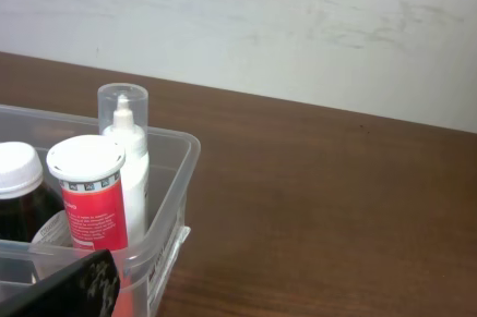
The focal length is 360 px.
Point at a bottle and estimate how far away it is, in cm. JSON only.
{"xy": [122, 122], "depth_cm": 22.3}
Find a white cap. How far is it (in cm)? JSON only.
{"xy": [7, 166], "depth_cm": 19.2}
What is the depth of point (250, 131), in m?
0.513
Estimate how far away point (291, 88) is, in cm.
62.5
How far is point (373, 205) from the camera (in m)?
0.406
